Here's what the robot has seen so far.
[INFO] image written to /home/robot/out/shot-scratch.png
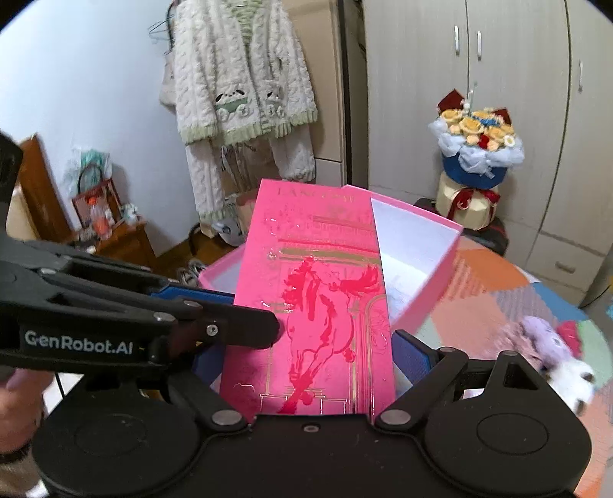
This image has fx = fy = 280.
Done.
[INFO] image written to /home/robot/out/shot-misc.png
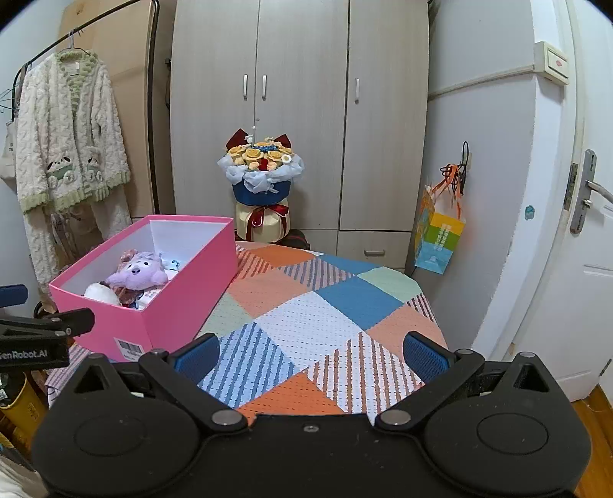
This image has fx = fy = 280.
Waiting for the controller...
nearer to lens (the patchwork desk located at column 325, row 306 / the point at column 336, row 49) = The patchwork desk located at column 325, row 306.
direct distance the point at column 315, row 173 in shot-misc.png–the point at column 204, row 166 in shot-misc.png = 44.7cm.
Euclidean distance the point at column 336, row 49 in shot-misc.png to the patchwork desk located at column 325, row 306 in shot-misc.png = 98.7cm.
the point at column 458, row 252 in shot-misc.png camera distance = 84.6cm.
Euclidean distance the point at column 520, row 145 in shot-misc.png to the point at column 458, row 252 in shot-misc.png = 42.3cm.
